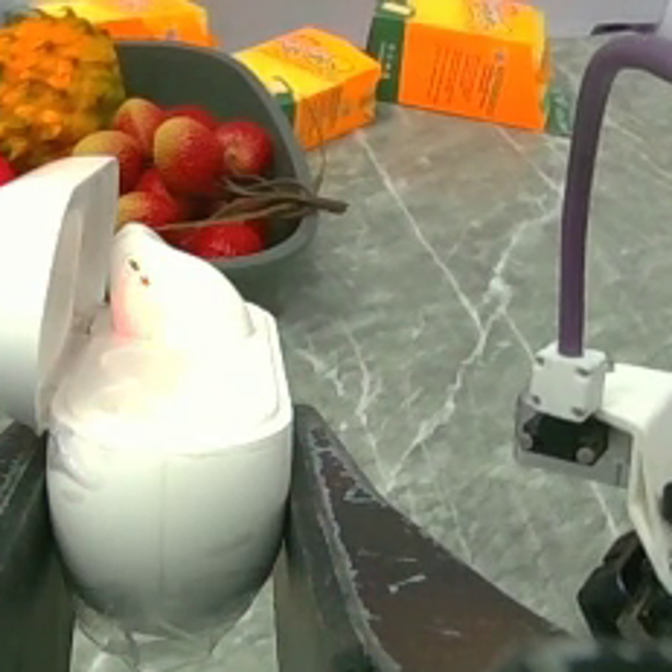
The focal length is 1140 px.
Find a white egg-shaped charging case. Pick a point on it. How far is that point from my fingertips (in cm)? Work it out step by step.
Where the fingertips would meet: at (186, 422), depth ≈ 14.9 cm
White egg-shaped charging case: at (114, 344), depth ≈ 12.7 cm
Ahead = object depth - fingertip depth = 12.7 - 14.9 = -2.2 cm
Right of the fingertips ≈ -0.7 cm
Down from the fingertips ≈ -1.1 cm
Total distance = sqrt(ahead^2 + right^2 + down^2) = sqrt((-2.2)^2 + (-0.7)^2 + (-1.1)^2) = 2.6 cm
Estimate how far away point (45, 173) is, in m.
0.119
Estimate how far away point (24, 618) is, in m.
0.097
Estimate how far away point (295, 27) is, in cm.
89.5
